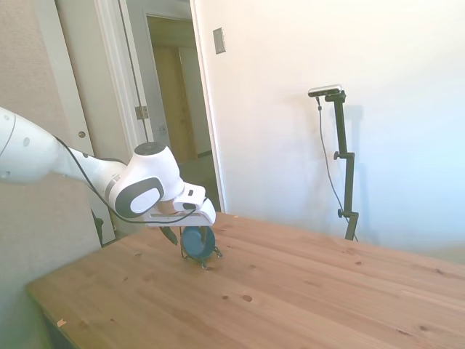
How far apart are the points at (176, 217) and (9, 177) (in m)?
0.392
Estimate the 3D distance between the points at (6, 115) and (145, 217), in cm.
41.9
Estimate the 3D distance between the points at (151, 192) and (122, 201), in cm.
6.2
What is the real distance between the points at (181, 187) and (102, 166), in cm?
18.5
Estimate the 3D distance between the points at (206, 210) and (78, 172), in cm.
30.2
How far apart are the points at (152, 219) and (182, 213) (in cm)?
9.0
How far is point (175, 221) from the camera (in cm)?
77.0
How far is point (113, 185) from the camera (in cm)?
60.7
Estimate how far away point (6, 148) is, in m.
0.414
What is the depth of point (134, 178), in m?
0.606
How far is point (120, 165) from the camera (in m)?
0.672
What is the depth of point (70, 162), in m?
0.594
